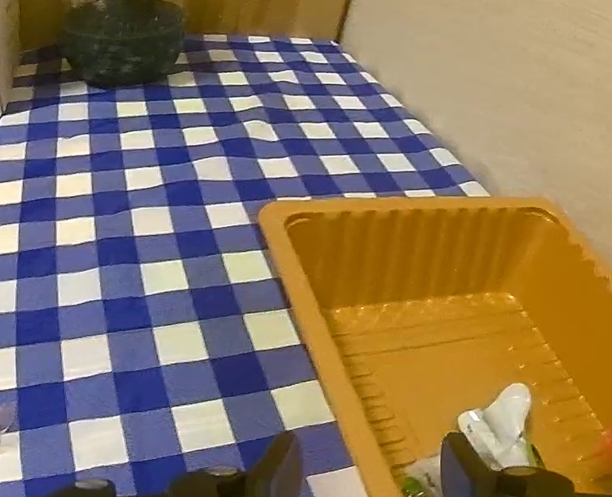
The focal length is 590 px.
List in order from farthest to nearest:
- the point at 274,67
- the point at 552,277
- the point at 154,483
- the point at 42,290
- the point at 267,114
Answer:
the point at 274,67
the point at 267,114
the point at 552,277
the point at 42,290
the point at 154,483

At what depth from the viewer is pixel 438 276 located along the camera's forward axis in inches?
15.06

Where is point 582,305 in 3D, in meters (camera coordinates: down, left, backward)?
(0.035, -0.178, -0.352)

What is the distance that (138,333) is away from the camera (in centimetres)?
33.0

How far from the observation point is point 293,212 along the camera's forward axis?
330 mm

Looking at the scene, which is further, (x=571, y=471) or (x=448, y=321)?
(x=448, y=321)

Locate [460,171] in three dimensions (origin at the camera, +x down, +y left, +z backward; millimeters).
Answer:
(-71, -140, -525)

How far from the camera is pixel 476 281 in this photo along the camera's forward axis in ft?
1.296

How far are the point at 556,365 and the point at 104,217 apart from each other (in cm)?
32.6

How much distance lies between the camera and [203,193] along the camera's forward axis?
1.447ft

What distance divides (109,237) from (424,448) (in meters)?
0.244

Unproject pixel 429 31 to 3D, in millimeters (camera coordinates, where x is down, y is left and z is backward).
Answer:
(-226, -123, -574)

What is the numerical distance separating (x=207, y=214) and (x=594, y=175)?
0.944ft

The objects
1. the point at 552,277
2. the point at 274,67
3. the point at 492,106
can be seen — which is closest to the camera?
the point at 552,277

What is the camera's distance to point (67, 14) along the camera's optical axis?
19.66 inches

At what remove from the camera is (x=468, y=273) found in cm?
39.1

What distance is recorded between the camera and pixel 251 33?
0.694 meters

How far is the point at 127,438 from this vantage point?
27.7cm

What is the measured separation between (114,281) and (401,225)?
181mm

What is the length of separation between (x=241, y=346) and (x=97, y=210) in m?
0.158

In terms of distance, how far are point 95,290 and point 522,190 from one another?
34.8 cm

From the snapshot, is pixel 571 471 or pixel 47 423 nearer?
pixel 47 423

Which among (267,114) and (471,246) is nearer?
(471,246)
